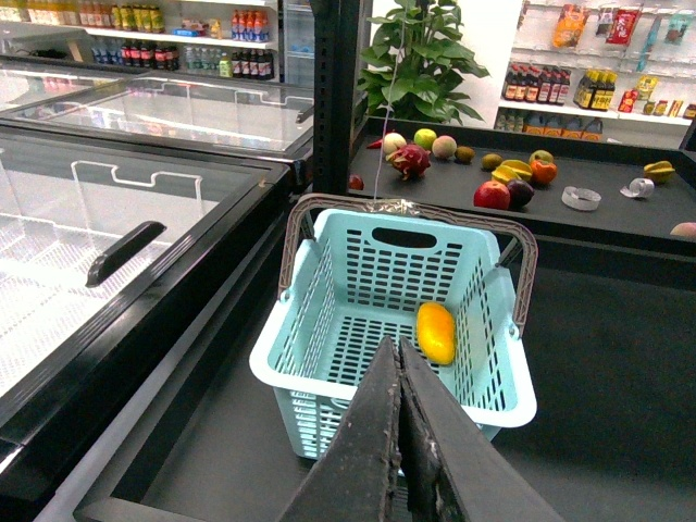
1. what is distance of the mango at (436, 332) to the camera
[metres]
0.699
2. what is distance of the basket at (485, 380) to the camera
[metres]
0.520
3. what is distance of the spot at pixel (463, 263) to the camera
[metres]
0.726
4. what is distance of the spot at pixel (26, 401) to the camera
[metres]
0.409
